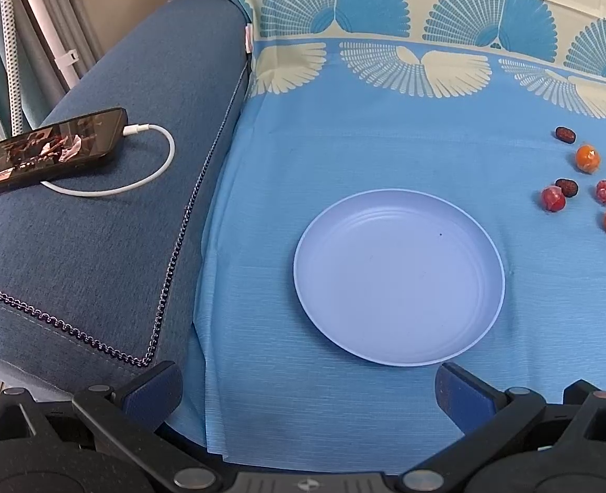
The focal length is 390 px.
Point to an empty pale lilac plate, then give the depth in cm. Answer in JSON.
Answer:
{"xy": [399, 277], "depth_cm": 36.8}

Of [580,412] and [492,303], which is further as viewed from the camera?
[492,303]

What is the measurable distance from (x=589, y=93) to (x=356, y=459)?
74.5 cm

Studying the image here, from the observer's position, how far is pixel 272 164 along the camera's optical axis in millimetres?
491

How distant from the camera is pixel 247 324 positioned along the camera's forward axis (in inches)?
13.84

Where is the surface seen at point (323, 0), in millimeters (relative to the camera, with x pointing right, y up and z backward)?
(33, 434, -587)

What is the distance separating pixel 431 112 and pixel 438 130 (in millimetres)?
46

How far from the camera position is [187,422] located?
0.961ft

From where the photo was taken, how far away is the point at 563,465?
0.05m

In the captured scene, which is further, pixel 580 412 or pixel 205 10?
pixel 205 10

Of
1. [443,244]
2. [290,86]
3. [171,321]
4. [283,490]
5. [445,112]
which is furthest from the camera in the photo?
[290,86]

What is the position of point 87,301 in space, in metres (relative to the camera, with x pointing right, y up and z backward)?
(-0.154, -0.037, -0.246)

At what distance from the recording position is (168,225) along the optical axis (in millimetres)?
354

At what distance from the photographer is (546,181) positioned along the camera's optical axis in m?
0.43

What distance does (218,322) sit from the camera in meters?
0.35

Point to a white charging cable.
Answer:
(172, 153)

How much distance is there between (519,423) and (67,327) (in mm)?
263

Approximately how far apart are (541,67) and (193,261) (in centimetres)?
72.2

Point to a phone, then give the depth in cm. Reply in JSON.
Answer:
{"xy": [48, 152], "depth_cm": 28.2}

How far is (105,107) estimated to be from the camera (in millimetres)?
346
